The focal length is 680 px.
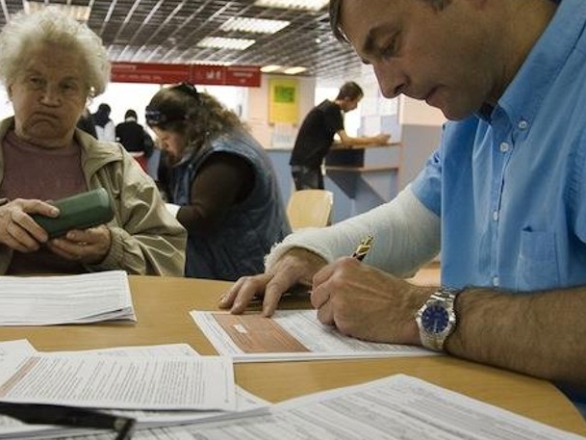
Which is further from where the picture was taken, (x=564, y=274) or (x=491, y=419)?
(x=564, y=274)

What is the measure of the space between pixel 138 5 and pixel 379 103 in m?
3.84

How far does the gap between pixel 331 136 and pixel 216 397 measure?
5.65 meters

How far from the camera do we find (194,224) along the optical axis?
99.8 inches

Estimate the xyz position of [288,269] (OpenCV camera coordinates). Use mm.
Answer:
(-9, 86, 1192)

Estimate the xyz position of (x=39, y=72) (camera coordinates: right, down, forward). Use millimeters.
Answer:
(-710, -413, 1899)

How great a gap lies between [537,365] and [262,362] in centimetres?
33

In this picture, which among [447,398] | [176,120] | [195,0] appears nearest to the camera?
[447,398]

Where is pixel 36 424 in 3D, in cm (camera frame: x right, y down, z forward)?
(-21, 17, 55)

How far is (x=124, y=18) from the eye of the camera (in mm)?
10858

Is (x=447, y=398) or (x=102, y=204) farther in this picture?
(x=102, y=204)

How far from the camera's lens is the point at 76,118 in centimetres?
198

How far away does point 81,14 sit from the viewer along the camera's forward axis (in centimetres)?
1048

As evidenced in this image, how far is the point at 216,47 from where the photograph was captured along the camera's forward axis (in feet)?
44.6

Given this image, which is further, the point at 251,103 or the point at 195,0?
the point at 251,103

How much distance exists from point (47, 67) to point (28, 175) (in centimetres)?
31

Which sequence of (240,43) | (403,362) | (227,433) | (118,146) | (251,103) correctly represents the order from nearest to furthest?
(227,433) < (403,362) < (118,146) < (240,43) < (251,103)

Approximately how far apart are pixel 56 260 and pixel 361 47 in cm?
94

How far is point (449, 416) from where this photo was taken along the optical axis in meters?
0.66

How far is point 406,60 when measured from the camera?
1109 mm

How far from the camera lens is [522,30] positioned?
1.09 m

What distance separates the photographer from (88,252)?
1567 mm

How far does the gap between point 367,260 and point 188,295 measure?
1.19ft
